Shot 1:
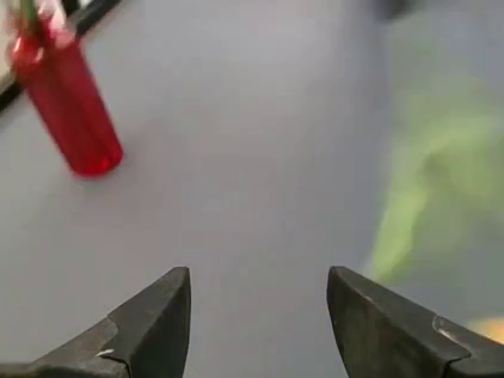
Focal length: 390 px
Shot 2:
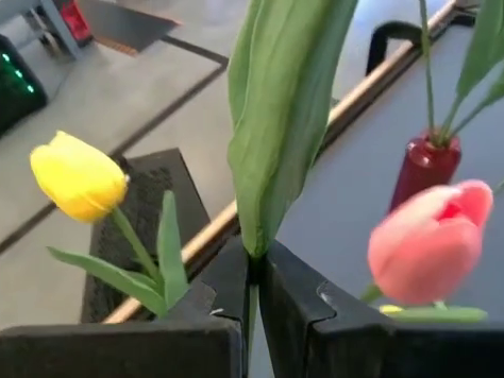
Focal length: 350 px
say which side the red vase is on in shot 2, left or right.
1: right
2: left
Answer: 1
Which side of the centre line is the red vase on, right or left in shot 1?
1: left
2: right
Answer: 1
